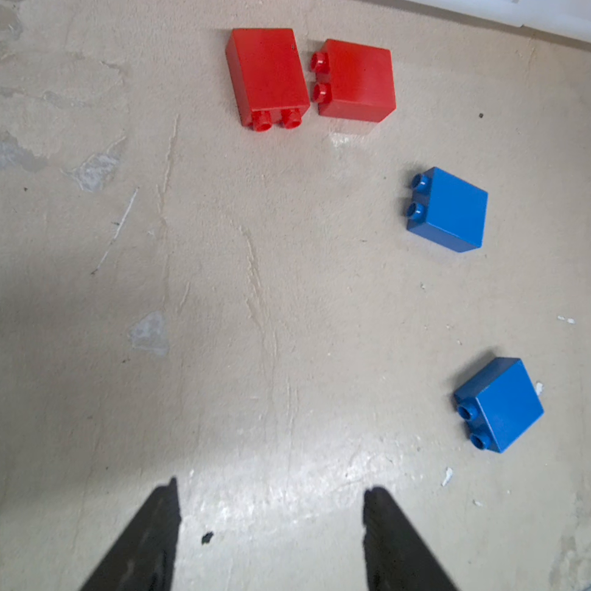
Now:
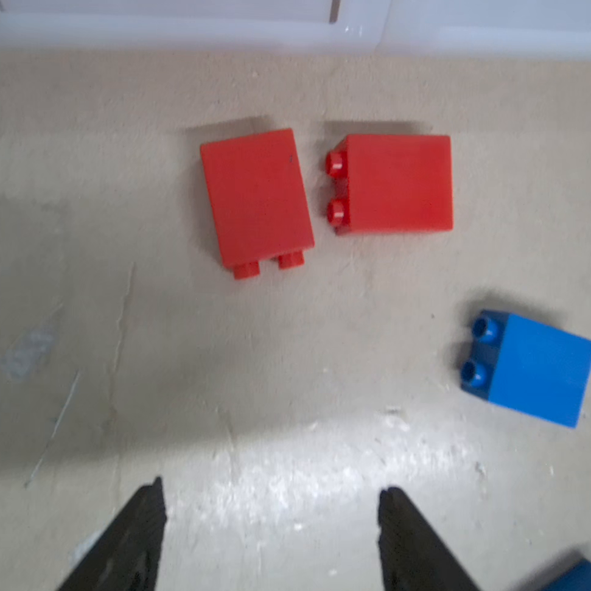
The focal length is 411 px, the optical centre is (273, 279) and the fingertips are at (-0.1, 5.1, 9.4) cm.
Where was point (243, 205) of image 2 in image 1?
[262, 71]
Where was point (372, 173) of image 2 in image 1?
[344, 65]
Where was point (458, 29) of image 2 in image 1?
out of view
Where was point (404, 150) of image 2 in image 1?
[363, 53]
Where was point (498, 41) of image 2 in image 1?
out of view
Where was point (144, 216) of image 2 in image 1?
[185, 83]
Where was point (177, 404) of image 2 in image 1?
[211, 220]
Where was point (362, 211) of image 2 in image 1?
[339, 90]
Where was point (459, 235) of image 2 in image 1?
[398, 126]
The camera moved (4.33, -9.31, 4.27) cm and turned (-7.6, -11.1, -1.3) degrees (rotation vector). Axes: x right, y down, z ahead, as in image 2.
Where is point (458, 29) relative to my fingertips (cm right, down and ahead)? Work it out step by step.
In image 1: out of view, so can't triangulate
Depth by eye ≈ 12.4 cm
Right of the camera ≈ 5.6 cm
Down from the camera ≈ -7.1 cm
From the fingertips = (right, down, depth) - fingertips = (5.6, -7.1, 12.4) - (-0.1, 5.1, 9.4) = (5.7, -12.2, 3.0) cm
Between the fingers? no
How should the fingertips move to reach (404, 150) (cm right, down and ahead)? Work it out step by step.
In image 1: (363, 53)
Lens distortion: small, but non-square pixels can throw off triangulation
Depth by eye ≈ 14.3 cm
Right of the camera ≈ 4.6 cm
Down from the camera ≈ -4.2 cm
From the fingertips = (right, down, depth) - fingertips = (4.6, -4.2, 14.3) - (-0.1, 5.1, 9.4) = (4.7, -9.3, 4.9) cm
Between the fingers? no
